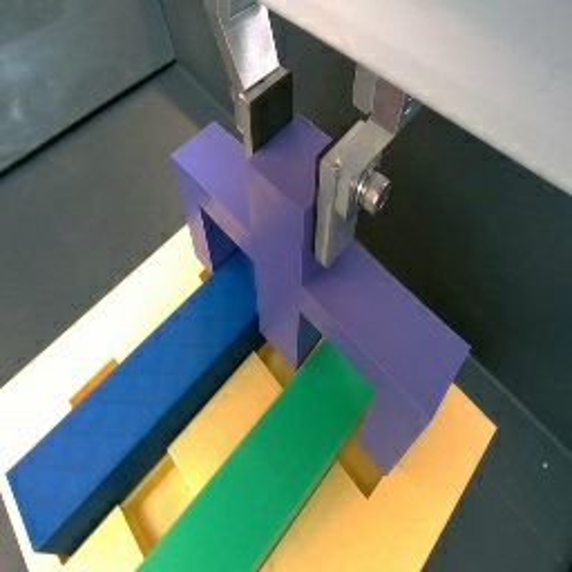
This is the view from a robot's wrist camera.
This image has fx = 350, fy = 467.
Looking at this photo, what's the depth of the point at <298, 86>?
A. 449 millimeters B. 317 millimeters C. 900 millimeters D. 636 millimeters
B.
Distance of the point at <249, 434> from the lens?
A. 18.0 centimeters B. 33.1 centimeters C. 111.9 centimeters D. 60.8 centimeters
A.
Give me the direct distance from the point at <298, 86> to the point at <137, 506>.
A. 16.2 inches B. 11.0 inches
B.
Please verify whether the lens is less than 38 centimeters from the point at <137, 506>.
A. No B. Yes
B.
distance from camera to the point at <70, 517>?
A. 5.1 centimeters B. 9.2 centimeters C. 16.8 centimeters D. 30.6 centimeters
C.
